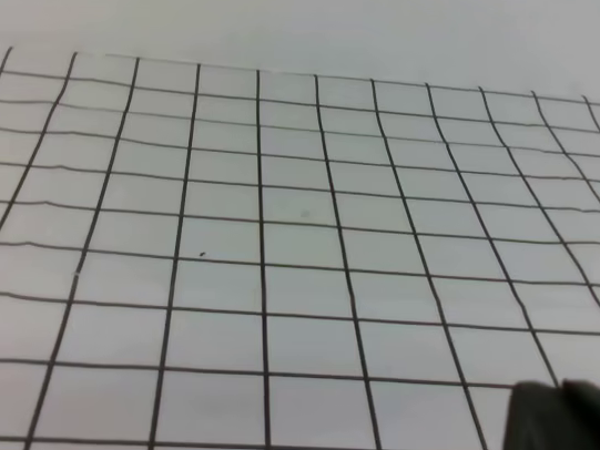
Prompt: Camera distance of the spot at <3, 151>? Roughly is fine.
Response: 40 cm

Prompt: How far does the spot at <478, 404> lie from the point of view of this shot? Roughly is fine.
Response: 31 cm

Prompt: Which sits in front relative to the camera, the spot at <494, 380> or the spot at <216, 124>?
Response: the spot at <494, 380>

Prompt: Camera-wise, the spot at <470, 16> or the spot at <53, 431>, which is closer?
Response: the spot at <53, 431>

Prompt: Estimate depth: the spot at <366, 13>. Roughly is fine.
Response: 52 cm

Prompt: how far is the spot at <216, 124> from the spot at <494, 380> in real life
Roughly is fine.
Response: 25 cm

